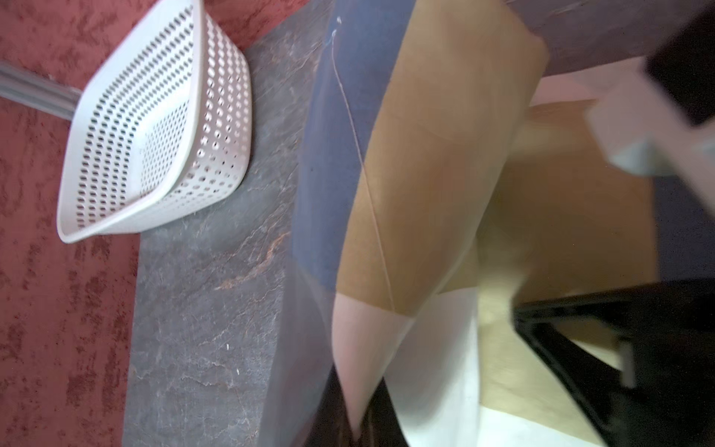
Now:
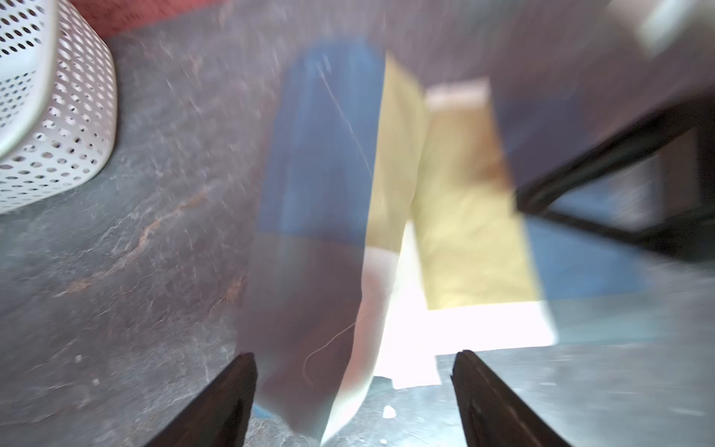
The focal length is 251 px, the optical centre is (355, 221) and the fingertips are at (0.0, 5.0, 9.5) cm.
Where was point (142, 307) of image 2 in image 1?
[268, 318]
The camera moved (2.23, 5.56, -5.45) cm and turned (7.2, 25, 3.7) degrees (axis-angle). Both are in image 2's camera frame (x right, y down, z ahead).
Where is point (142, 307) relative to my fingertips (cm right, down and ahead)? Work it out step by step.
Same point in image 1: (268, 318)
Lens distortion: small
Corrected for the turn = (268, 318) rotated by (-7.2, -25, -3.7) degrees = (109, 408)
Shift in y = 408 - 307 = 101 px
Pixels from centre = 408 - 221 = 187 px
Depth = (focal length * move down - pixels from centre * move ahead) / shift = (251 * 5.56 - 187 * (-5.45)) / 101 = (1395.56 - (-1019.15)) / 101 = 2414.71 / 101 = 23.9 cm
Right of the camera ≈ -20.4 cm
Down from the camera ≈ 7.7 cm
From the fingertips = (right, down, depth) - fingertips = (-20.4, 7.7, 23.9) - (0.0, 5.0, 9.5) = (-20.4, 2.7, 14.4) cm
Between the fingers? no
